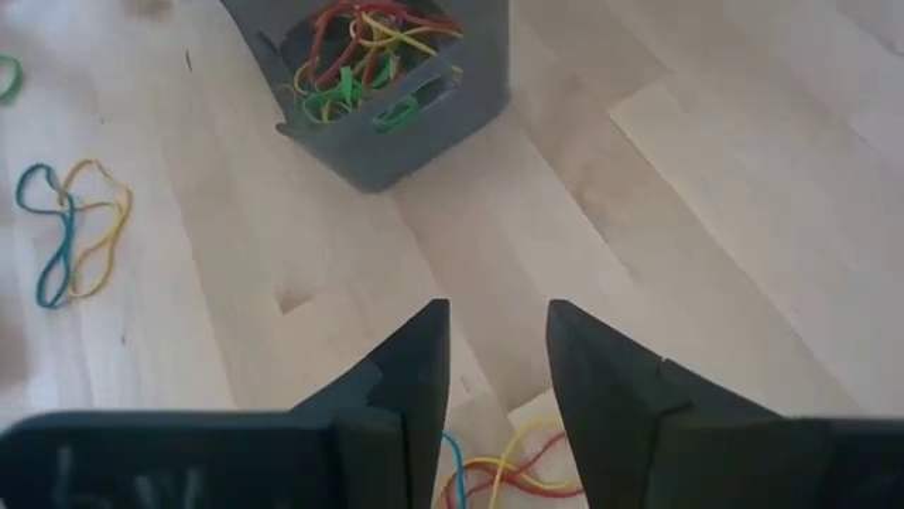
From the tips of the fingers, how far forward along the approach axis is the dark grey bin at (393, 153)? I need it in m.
0.174 m
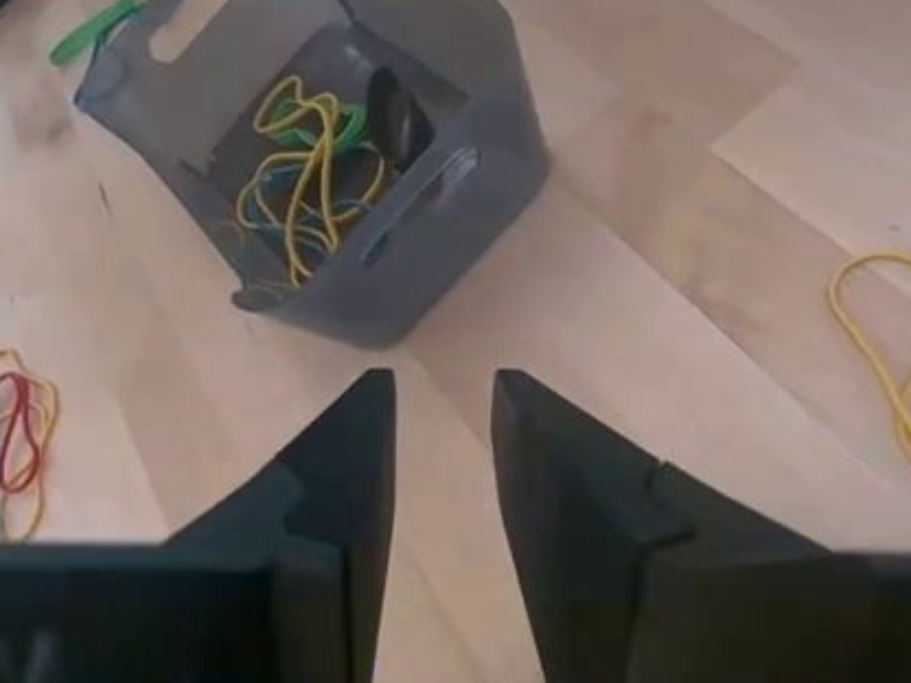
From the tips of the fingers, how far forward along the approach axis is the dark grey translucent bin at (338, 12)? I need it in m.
0.322 m
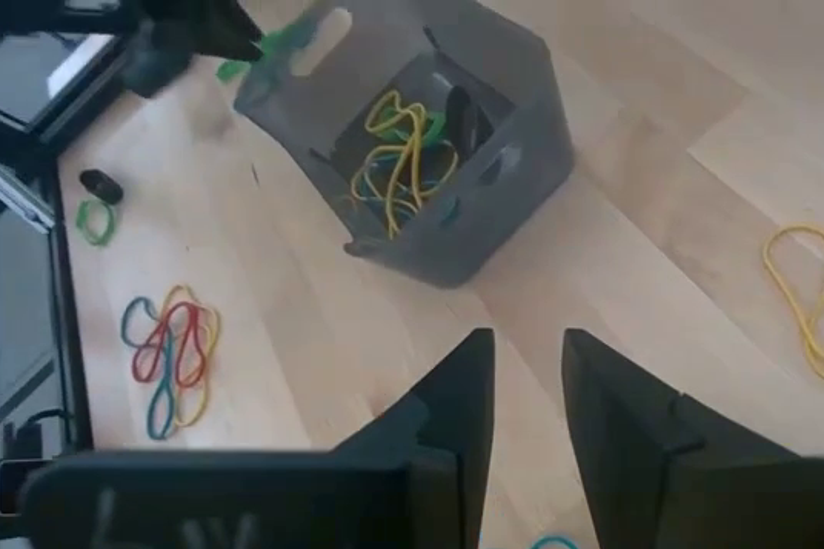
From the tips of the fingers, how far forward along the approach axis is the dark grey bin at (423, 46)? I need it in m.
0.318 m
